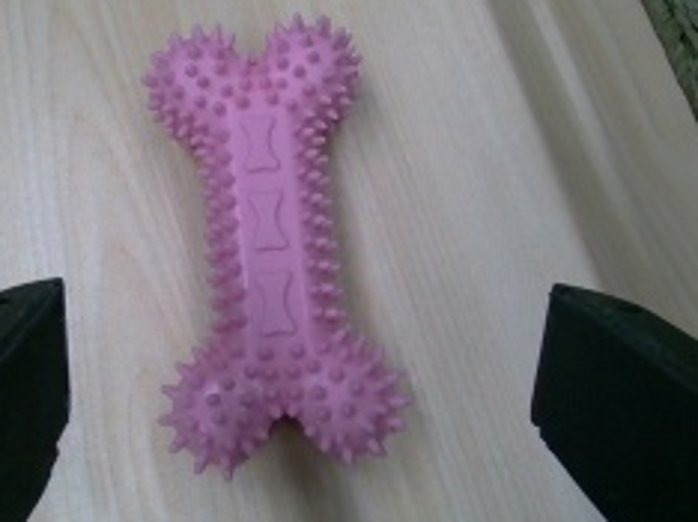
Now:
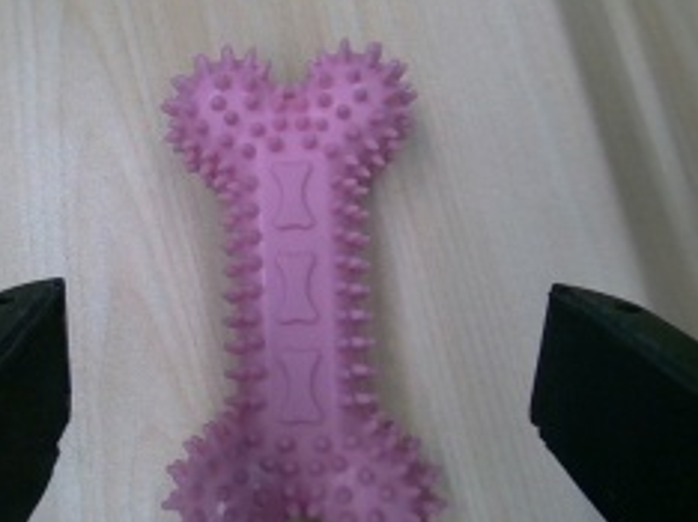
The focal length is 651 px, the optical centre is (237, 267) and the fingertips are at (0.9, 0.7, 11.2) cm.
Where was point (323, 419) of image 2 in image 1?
[297, 329]
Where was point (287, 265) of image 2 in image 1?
[258, 202]
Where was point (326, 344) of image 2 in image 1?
[296, 265]
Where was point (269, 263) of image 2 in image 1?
[243, 201]
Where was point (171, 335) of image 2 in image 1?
[159, 286]
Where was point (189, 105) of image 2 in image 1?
[167, 74]
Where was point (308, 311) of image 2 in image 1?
[279, 239]
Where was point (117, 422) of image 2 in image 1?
[115, 368]
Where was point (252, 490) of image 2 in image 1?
[238, 395]
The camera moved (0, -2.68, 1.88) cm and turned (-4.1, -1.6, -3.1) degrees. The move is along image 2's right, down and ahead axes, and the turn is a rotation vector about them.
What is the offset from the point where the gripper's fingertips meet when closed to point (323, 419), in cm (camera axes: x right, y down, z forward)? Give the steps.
Same point in image 1: (297, 329)
Lens distortion: small
Corrected for the turn = (297, 329) rotated by (4.1, 1.6, 3.1) degrees = (313, 286)
Shift in y = 286 − 419 = -133 px
Pixels from centre = 286 − 267 = 19 px
Depth = (focal length × move down − pixels from centre × move ahead) ÷ shift = (651 × (-2.68) − 19 × 1.88) ÷ (-133) = (-1744.68 − 35.72) ÷ (-133) = -1780.4 ÷ (-133) = 13.4 cm
Right of the camera = (x − centre x) × depth ÷ focal length = (323 − 237) × 13.4 ÷ 651 = 1.8 cm
Down from the camera = (y − centre y) × depth ÷ focal length = (419 − 267) × 13.4 ÷ 651 = 3.1 cm
From the fingertips = (right, down, depth) − fingertips = (1.8, 3.1, 13.4) − (0.9, 0.7, 11.2) = (0.9, 2.4, 2.2) cm
Between the fingers? no
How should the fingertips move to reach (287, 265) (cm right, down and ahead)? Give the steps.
Same point in image 1: (258, 202)
Lens distortion: small
Corrected for the turn = (258, 202) rotated by (4.1, 1.6, 3.1) degrees = (281, 156)
Shift in y = 156 − 265 = -109 px
Pixels from centre = 156 − 267 = -111 px
Depth = (focal length × move down − pixels from centre × move ahead) ÷ shift = (651 × (-2.68) − (-111) × 1.88) ÷ (-109) = (-1744.68 − (-208.68)) ÷ (-109) = -1536 ÷ (-109) = 14.1 cm
Right of the camera = (x − centre x) × depth ÷ focal length = (287 − 237) × 14.1 ÷ 651 = 1.1 cm
Down from the camera = (y − centre y) × depth ÷ focal length = (265 − 267) × 14.1 ÷ 651 = 0.0 cm
From the fingertips = (right, down, depth) − fingertips = (1.1, 0.0, 14.1) − (0.9, 0.7, 11.2) = (0.2, -0.7, 2.9) cm
Between the fingers? no
